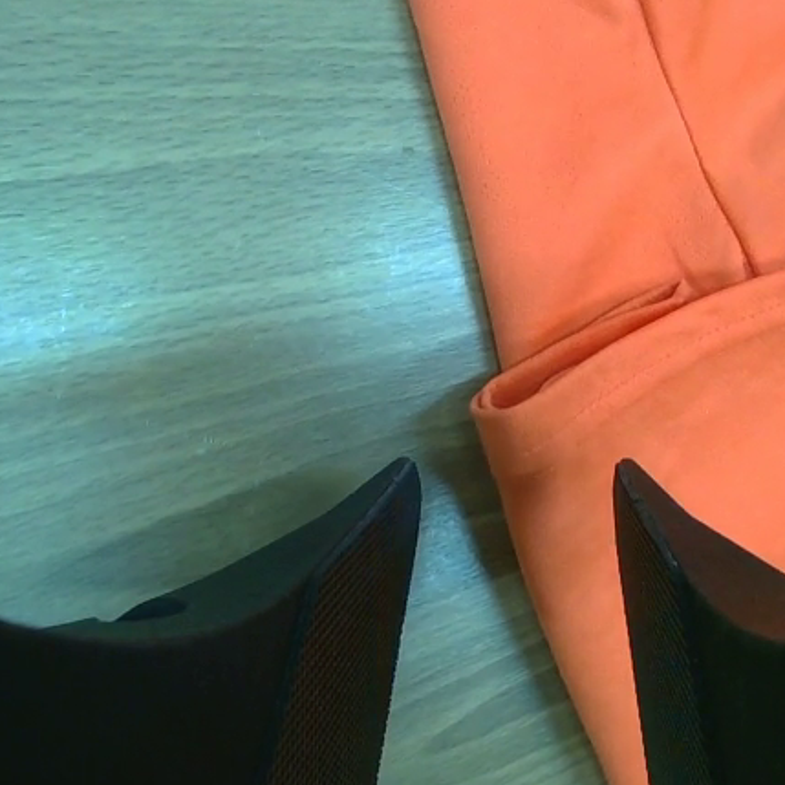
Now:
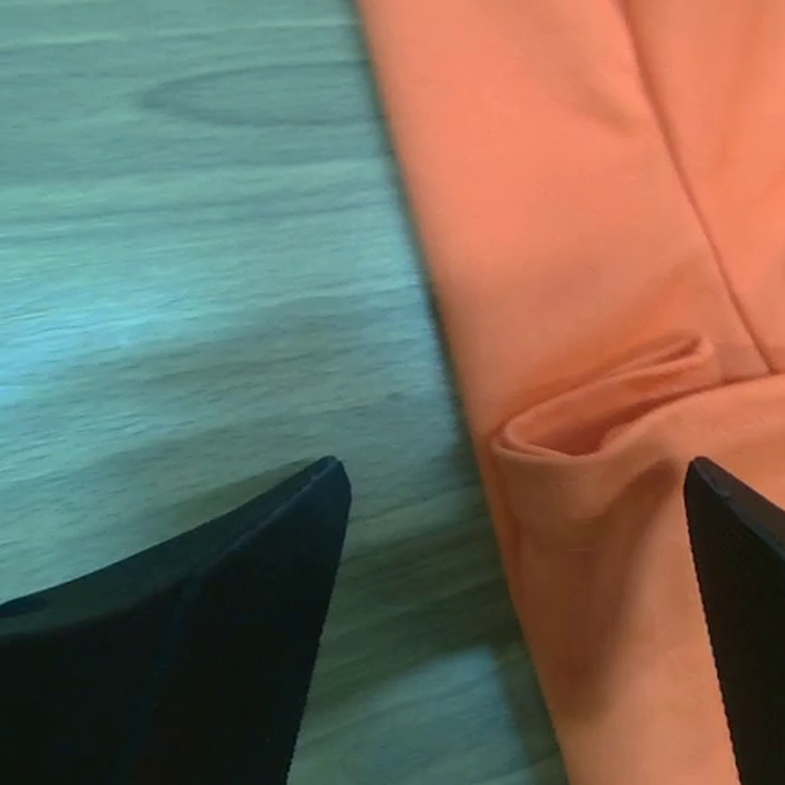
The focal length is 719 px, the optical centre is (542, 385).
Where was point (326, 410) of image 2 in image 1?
[347, 153]
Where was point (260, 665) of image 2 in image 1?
on the gripper
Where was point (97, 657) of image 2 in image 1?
on the gripper
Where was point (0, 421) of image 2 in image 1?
[51, 116]
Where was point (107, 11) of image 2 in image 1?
out of view
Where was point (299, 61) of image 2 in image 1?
out of view
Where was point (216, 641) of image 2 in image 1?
on the gripper
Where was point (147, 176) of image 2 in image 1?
out of view
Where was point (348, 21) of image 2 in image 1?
out of view
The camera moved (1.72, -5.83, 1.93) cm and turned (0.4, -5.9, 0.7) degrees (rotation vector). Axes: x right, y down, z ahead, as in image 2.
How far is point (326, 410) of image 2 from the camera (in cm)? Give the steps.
Same point in image 1: (347, 153)
Lens distortion: small
With the camera's turn undone = (347, 153) rotated by (-0.4, 5.9, -0.7) degrees = (422, 166)
Disparity in y = 166 − 410 = -244 px
Pixels from centre = 166 − 385 = -219 px
Depth = (focal length × move down − pixels from centre × move ahead) / disparity = (719 × (-5.83) − (-219) × 1.93) / (-244) = (-4191.77 − (-422.67)) / (-244) = -3769.1 / (-244) = 15.4 cm
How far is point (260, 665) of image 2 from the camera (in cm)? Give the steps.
Same point in image 1: it moves with the camera, so can't triangulate
Depth by eye ≈ 10.5 cm
